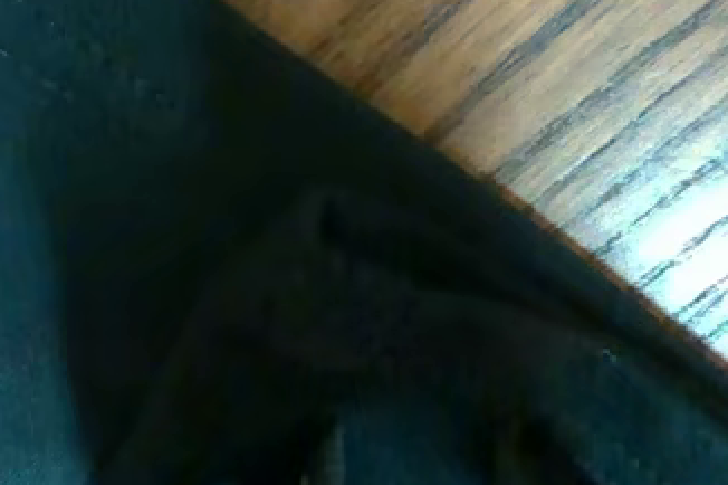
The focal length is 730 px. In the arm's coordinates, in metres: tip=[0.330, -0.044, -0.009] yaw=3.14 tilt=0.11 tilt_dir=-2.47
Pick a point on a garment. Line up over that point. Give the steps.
Garment: pixel (39, 168)
Spot straight below the gripper: (416, 455)
Offset right in the picture: about -0.042 m
Offset up in the picture: about 0.040 m
Picture right, in the arm's axes = (cos(yaw), sin(yaw)) = (cos(3.14), sin(3.14)) = (-1.000, 0.002)
Picture up, in the arm's axes = (-sin(yaw), cos(yaw)) = (-0.002, -1.000)
Move = offset right * picture right + offset up * picture up = -0.042 * (-1.000, 0.002) + 0.040 * (-0.002, -1.000) = (0.042, -0.040) m
Target = tip + move = (0.330, -0.044) + (0.042, -0.040) = (0.372, -0.084) m
Length of the move = sqrt(0.042^2 + (-0.040)^2) = 0.058 m
Lined up already (within 0.02 m)? 0.058 >= 0.02, so no
